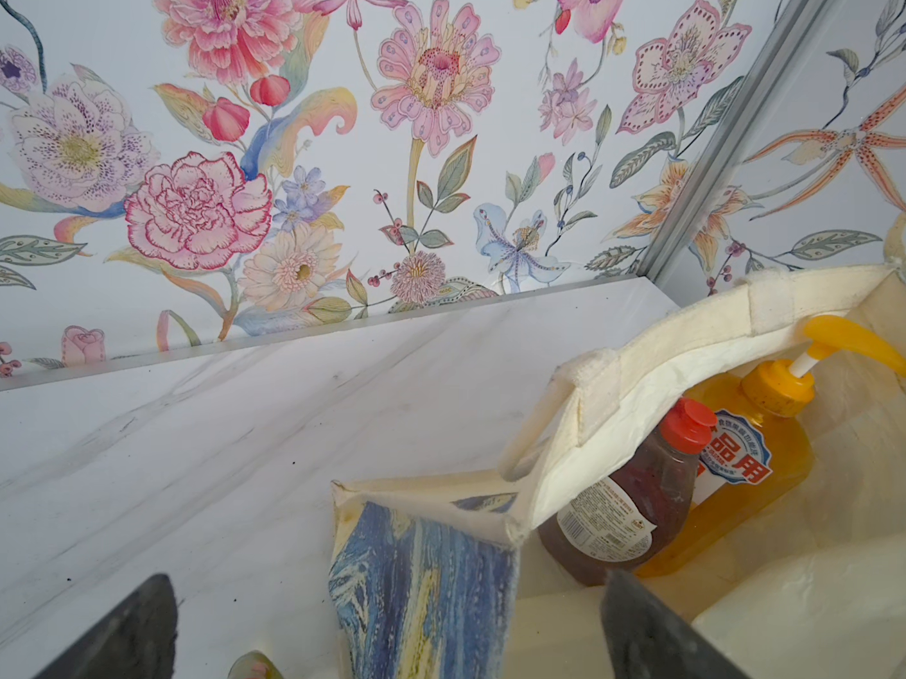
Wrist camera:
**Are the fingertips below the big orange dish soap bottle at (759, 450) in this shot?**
yes

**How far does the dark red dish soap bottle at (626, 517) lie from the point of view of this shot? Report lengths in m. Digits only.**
0.328

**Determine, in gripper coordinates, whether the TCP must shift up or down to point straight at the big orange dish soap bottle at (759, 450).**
down

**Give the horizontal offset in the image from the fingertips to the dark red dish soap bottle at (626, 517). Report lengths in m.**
0.179 right

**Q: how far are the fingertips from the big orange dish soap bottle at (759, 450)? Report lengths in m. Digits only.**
0.308

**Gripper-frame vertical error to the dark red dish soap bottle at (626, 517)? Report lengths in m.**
0.164 down

